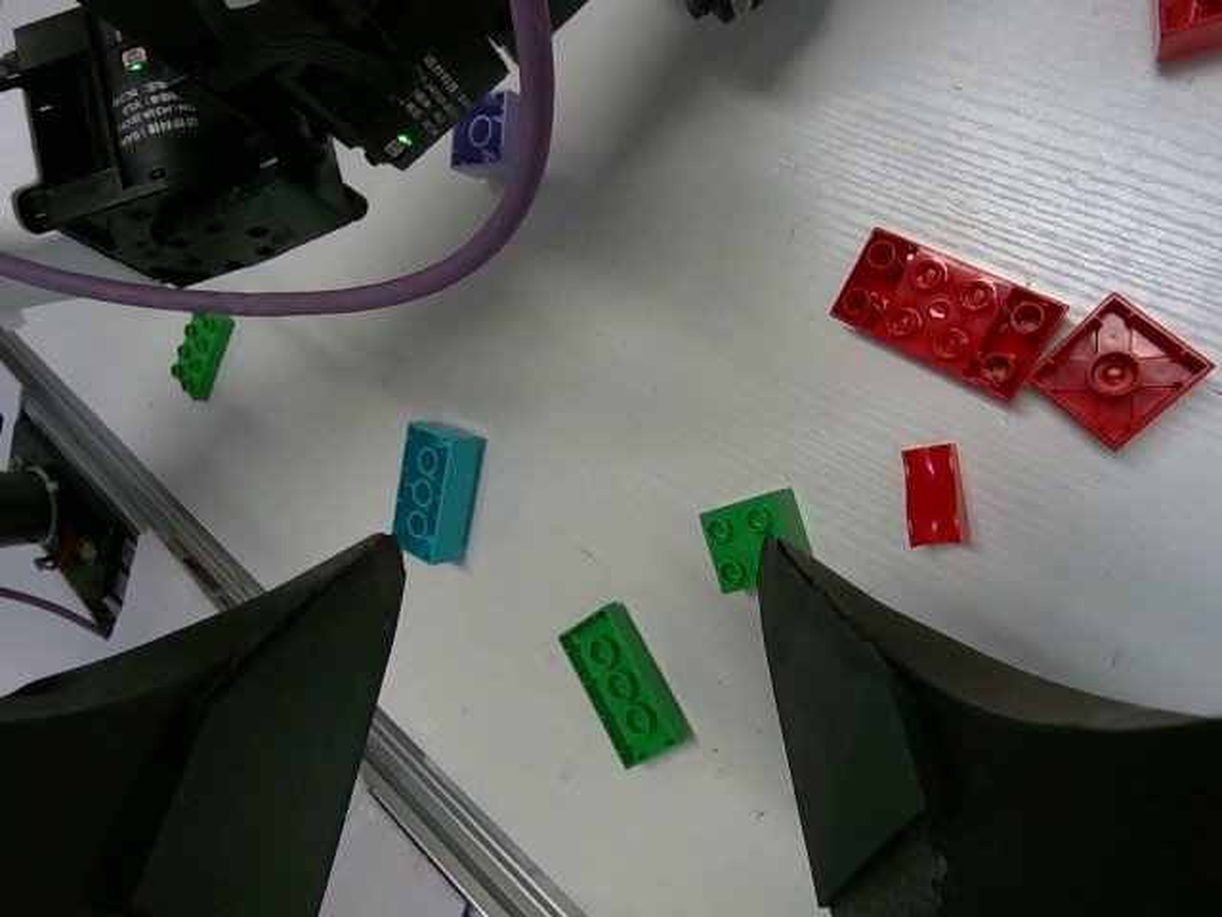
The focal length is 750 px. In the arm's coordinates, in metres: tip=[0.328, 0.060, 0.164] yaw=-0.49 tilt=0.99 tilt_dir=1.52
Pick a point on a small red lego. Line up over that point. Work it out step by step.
Small red lego: pixel (930, 469)
Going straight down, the gripper lands at: (817, 505)
Offset right in the picture ≈ 0.041 m
Offset up in the picture ≈ 0.015 m
Picture right, in the arm's axes = (cos(yaw), sin(yaw)) = (cos(-0.49), sin(-0.49)) = (0.882, -0.471)
Picture up, in the arm's axes = (-sin(yaw), cos(yaw)) = (0.471, 0.882)
Move = offset right * picture right + offset up * picture up = 0.041 * (0.882, -0.471) + 0.015 * (0.471, 0.882) = (0.043, -0.006) m
Target = tip + move = (0.328, 0.060) + (0.043, -0.006) = (0.371, 0.054) m
Distance to move = sqrt(0.043^2 + (-0.006)^2) = 0.043 m
Lined up to begin with (within 0.02 m)? 0.043 >= 0.02, so no
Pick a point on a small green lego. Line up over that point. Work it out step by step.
Small green lego: pixel (205, 339)
Going straight down, the gripper lands at: (817, 505)
Offset right in the picture ≈ -0.401 m
Offset up in the picture ≈ 0.089 m
Picture right, in the arm's axes = (cos(yaw), sin(yaw)) = (cos(-0.49), sin(-0.49)) = (0.882, -0.471)
Picture up, in the arm's axes = (-sin(yaw), cos(yaw)) = (0.471, 0.882)
Move = offset right * picture right + offset up * picture up = -0.401 * (0.882, -0.471) + 0.089 * (0.471, 0.882) = (-0.312, 0.267) m
Target = tip + move = (0.328, 0.060) + (-0.312, 0.267) = (0.016, 0.327) m
Distance to move = sqrt((-0.312)^2 + 0.267^2) = 0.411 m
Lined up to begin with (within 0.02 m)? 0.411 >= 0.02, so no
